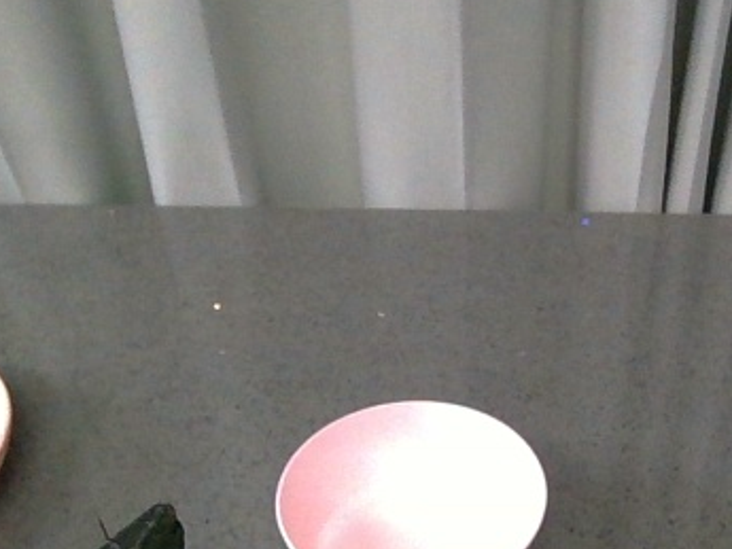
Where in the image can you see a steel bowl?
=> not in the image
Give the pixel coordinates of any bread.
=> not visible
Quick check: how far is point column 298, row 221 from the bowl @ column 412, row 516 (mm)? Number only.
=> 369
